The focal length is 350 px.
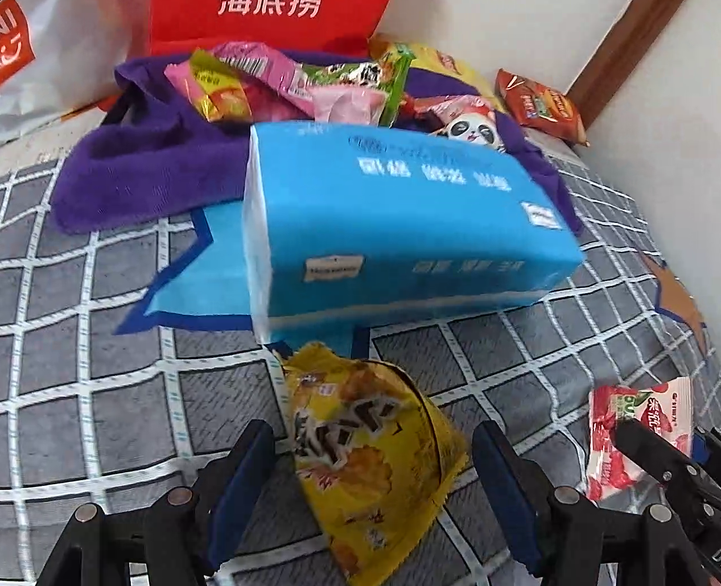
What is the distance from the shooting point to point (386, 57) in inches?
13.07

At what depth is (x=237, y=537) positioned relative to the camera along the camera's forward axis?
0.069 m

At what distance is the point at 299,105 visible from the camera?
0.656 feet

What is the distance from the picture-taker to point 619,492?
0.131 m

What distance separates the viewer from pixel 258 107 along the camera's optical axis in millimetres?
195

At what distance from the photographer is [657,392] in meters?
0.135

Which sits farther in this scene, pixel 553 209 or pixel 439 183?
pixel 553 209

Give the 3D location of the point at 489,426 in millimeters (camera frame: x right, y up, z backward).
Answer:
(41, -42, -100)

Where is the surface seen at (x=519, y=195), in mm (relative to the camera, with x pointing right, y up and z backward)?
(78, 51, -157)

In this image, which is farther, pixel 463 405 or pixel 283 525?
pixel 463 405

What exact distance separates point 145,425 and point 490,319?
6.85 inches

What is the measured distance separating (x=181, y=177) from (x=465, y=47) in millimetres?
490

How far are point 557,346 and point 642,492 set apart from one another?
0.115 meters

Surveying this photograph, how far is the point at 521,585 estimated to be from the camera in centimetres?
9.5

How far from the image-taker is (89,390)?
0.105 meters

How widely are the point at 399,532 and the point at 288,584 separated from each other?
0.140 feet

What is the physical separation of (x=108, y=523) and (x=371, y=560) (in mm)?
81

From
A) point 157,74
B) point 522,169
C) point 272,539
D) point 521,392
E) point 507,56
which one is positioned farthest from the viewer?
point 507,56

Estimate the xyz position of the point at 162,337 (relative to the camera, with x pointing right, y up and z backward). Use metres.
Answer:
(-0.082, -0.016, -0.128)

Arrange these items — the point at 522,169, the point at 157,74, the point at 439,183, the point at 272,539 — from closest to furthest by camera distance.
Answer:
the point at 272,539 → the point at 439,183 → the point at 522,169 → the point at 157,74

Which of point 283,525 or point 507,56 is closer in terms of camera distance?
point 283,525

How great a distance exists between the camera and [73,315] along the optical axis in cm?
12.0

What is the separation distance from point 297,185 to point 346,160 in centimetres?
2.5
